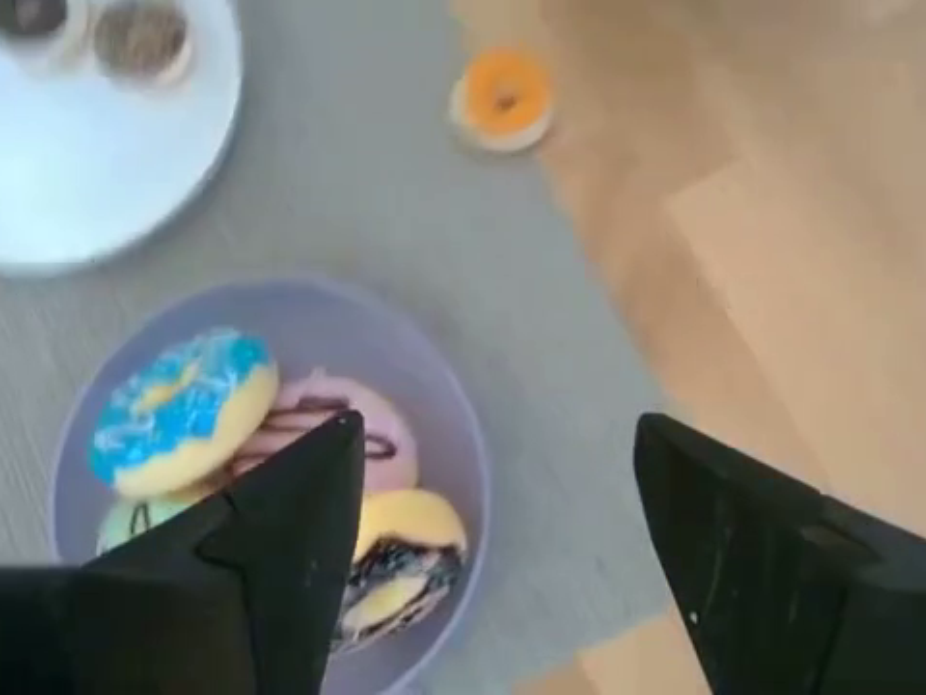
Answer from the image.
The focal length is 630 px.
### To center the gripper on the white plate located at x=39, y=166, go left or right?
Left

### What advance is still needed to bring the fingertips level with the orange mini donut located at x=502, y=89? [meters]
Approx. 0.238 m

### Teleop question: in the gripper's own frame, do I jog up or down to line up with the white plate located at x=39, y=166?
Up

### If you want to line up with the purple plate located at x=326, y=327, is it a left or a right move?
Left

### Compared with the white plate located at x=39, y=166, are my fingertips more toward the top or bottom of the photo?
Bottom

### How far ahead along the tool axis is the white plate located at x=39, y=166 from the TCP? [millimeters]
Approx. 250 mm

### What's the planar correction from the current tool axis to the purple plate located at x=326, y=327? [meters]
0.071 m to the left and 0.041 m down

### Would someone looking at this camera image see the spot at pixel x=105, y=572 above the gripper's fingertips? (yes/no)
No

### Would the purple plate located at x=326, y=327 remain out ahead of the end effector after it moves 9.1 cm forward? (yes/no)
Yes

